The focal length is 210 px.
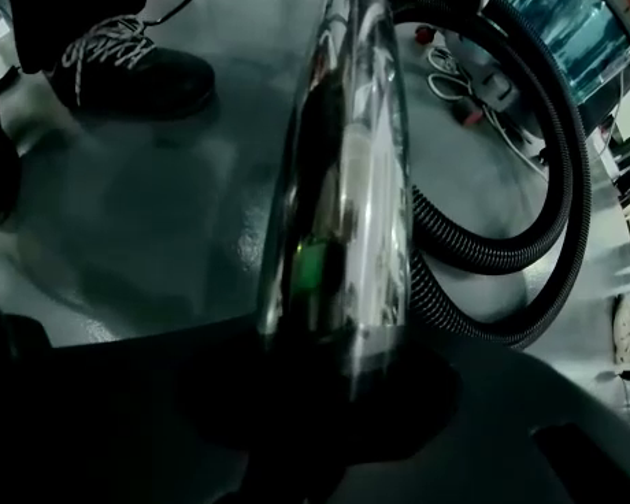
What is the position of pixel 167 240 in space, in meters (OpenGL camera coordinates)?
(-0.143, 0.006, -0.180)

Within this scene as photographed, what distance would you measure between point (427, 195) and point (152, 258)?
319 millimetres

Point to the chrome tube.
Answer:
[348, 140]

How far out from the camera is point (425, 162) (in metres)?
0.249

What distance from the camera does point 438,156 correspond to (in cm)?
25.7

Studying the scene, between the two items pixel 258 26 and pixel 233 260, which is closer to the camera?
pixel 233 260

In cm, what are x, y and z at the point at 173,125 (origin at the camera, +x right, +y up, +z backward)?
(-18.1, 15.0, -19.9)

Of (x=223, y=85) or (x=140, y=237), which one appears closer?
(x=140, y=237)

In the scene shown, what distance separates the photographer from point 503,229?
0.253 meters

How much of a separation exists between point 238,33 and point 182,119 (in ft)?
0.857

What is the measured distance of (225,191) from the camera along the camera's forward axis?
0.649 ft

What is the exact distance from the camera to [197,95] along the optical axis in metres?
0.177

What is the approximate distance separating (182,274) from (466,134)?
467mm

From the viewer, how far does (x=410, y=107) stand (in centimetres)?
26.9

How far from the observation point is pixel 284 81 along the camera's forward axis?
239mm

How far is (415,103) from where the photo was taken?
274 mm

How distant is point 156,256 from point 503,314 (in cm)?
41.6

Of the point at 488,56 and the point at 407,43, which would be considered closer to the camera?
the point at 488,56
